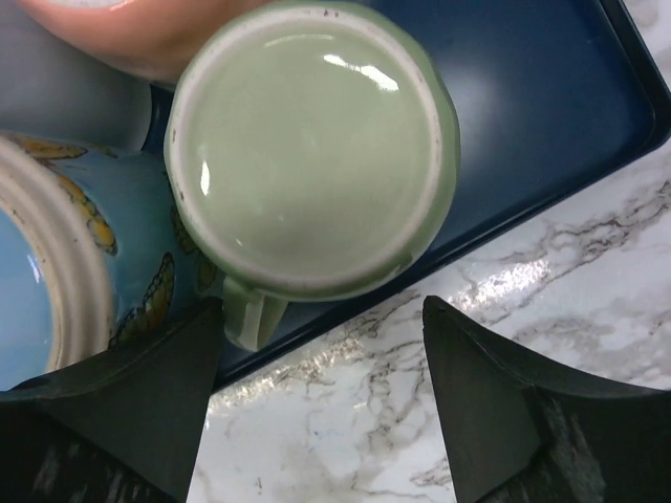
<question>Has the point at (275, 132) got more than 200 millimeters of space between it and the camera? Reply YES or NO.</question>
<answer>NO</answer>
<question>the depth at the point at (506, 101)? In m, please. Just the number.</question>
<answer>0.181</answer>
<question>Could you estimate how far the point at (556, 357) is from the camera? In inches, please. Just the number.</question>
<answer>7.7</answer>
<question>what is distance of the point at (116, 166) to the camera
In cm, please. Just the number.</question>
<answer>12.3</answer>
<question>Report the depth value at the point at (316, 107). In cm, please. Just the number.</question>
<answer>10.2</answer>
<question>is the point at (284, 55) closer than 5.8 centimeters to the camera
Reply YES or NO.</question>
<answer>NO</answer>
